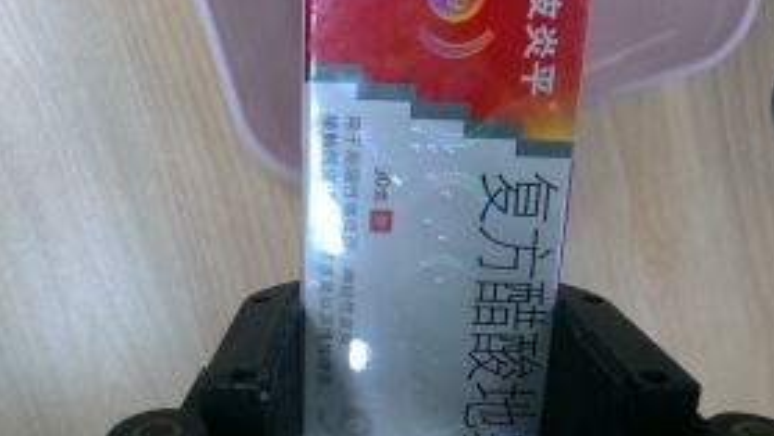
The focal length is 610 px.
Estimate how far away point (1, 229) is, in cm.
26.9
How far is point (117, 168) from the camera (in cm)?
27.2
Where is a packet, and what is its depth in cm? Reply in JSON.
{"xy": [445, 48], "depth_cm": 7.4}
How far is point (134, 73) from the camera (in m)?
0.267
